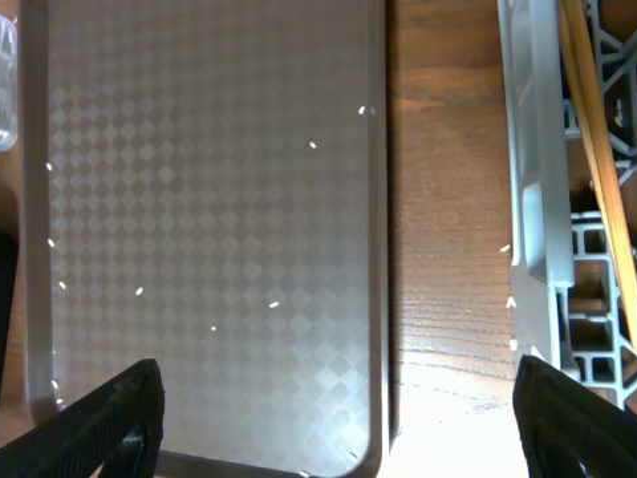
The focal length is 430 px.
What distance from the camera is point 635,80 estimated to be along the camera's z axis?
207mm

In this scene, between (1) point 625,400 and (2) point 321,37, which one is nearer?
(1) point 625,400

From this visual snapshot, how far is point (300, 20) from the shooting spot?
0.940ft

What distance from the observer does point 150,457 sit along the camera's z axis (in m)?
0.094

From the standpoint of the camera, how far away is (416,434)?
0.879 ft

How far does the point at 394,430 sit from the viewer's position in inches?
10.73

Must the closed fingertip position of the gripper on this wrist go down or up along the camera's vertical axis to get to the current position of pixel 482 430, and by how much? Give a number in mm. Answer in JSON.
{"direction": "down", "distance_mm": 81}

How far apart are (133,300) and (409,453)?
0.751ft

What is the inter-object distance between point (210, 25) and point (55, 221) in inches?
8.02

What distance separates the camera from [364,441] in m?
0.276

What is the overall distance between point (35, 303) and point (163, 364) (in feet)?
0.437

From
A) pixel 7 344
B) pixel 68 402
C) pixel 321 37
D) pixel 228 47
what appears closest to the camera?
pixel 321 37

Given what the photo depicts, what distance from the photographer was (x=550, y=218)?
150mm

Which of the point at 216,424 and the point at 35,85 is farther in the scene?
the point at 35,85

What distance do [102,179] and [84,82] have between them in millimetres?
80

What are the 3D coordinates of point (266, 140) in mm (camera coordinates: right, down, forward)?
(-35, -68, 297)

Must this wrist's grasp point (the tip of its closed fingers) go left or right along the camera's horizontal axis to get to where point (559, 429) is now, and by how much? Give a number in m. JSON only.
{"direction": "right", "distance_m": 0.041}

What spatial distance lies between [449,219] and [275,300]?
127 millimetres

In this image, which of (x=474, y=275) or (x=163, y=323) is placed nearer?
(x=474, y=275)

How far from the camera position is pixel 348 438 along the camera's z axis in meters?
0.280

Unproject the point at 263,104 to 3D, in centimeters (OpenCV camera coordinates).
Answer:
(-3.7, -9.2, 29.7)

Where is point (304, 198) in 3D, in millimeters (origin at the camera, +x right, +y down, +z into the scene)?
(-9, -27, 287)

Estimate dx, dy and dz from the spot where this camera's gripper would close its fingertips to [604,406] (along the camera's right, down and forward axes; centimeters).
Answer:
(4.3, -0.6, -2.6)

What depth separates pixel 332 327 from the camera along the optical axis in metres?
0.282

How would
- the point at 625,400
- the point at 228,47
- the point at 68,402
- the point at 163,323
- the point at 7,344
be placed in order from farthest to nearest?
the point at 7,344 > the point at 68,402 > the point at 163,323 > the point at 228,47 > the point at 625,400

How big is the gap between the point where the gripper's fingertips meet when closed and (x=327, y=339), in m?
0.191

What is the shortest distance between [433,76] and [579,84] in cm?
8.2
